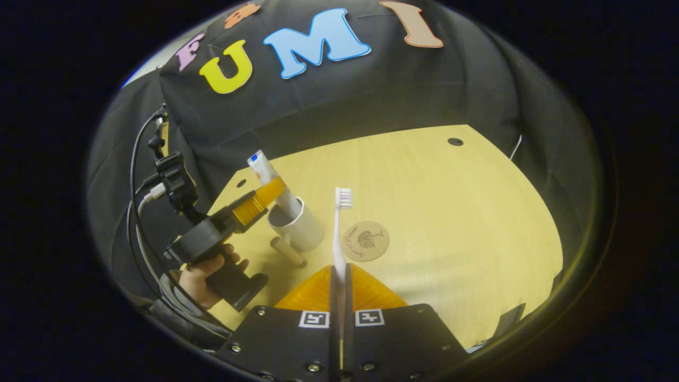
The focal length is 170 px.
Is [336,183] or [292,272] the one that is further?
[336,183]

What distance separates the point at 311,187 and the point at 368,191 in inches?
6.10

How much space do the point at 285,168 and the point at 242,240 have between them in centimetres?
32.3

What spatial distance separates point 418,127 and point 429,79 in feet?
0.739

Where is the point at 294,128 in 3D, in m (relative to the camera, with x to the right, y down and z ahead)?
(-0.190, -0.320, 0.640)

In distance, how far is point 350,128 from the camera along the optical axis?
1.990 ft

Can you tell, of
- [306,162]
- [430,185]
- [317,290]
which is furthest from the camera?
[306,162]

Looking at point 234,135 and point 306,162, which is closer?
point 306,162

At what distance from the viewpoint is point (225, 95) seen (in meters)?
0.519

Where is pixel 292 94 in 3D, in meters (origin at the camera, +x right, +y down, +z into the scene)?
(-0.182, -0.444, 0.529)

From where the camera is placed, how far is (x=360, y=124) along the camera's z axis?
0.590 m

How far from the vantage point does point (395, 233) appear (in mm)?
272

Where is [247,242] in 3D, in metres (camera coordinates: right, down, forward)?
(-0.217, 0.125, 0.348)

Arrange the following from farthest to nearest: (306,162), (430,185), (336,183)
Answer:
(306,162) → (336,183) → (430,185)

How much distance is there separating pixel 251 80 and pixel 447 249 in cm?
87.7

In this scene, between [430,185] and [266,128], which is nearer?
[430,185]

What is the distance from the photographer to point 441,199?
0.971 feet

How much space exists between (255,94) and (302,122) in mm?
266

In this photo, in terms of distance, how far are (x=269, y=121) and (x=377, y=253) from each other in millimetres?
697

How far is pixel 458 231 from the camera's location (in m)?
0.235

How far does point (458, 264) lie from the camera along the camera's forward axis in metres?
0.194

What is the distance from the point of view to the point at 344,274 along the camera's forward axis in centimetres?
12.6

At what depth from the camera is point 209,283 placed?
12.2cm
